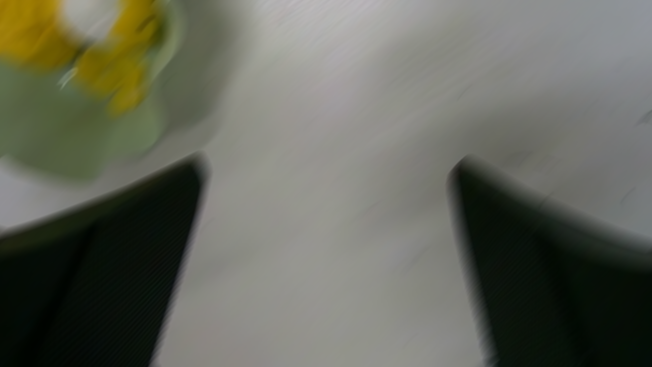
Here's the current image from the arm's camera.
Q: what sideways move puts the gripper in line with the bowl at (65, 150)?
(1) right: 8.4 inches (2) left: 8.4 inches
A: (2) left: 8.4 inches
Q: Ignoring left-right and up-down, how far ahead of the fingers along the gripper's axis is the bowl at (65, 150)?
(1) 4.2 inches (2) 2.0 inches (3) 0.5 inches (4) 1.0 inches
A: (1) 4.2 inches
